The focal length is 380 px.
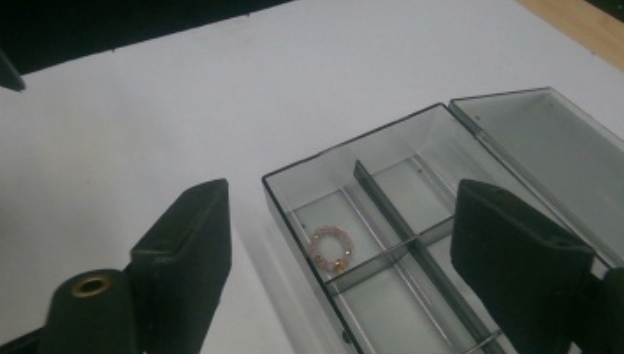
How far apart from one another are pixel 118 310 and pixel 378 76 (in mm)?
304

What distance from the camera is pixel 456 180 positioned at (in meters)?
0.26

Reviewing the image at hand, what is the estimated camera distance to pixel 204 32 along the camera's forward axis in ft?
1.20

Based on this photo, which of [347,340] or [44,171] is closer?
[347,340]

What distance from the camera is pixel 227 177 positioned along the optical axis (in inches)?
10.44

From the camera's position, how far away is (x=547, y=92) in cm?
31.0

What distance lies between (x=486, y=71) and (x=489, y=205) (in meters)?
0.29

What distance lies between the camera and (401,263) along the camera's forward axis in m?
0.22

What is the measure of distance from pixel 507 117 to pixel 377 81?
10.4 centimetres

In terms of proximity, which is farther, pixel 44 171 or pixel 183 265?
pixel 44 171

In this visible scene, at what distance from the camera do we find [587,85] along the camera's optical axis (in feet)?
1.06

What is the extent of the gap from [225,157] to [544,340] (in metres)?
0.23

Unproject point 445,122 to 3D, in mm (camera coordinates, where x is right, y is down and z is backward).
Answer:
(85, -35, -246)

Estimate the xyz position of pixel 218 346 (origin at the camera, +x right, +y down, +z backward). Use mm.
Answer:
(-49, 89, -199)

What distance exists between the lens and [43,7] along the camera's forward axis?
0.44 meters

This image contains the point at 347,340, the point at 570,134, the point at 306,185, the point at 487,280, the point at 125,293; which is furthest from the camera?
the point at 570,134

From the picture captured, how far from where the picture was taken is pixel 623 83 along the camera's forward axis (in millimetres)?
324
